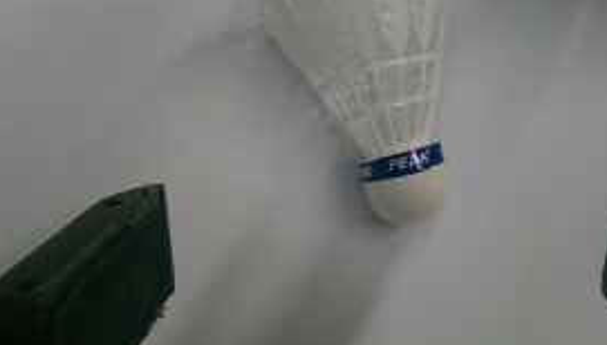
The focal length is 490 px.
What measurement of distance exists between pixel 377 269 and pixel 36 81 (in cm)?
11.6

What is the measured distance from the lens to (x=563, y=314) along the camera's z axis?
0.531ft

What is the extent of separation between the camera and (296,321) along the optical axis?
142mm

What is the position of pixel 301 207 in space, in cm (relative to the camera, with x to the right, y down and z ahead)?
(0.0, 1.1, 15.3)

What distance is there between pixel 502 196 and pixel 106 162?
13.2 centimetres

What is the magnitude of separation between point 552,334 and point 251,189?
11.2 centimetres

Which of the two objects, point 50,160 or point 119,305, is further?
point 50,160

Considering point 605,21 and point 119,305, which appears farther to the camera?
point 605,21

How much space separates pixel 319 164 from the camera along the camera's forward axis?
0.160 m

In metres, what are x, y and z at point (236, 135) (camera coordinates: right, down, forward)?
(-0.021, -0.012, 0.157)

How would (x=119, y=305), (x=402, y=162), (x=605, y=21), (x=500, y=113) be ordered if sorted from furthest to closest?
(x=605, y=21) → (x=500, y=113) → (x=402, y=162) → (x=119, y=305)

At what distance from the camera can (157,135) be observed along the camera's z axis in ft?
0.495

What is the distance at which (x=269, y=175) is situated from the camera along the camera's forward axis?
15.4 cm

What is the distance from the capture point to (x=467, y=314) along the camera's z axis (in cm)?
15.4

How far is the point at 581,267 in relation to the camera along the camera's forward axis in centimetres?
17.0

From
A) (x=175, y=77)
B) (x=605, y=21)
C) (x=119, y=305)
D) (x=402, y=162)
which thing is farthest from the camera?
(x=605, y=21)

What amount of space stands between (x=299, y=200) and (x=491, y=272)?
70 millimetres

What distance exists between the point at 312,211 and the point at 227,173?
29mm

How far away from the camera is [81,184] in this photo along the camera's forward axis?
142 millimetres

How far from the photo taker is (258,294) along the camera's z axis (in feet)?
0.465

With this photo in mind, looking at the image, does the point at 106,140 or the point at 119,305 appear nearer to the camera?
the point at 119,305

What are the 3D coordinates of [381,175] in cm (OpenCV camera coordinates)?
(2.3, 0.1, 13.8)

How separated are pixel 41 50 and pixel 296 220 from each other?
92 mm
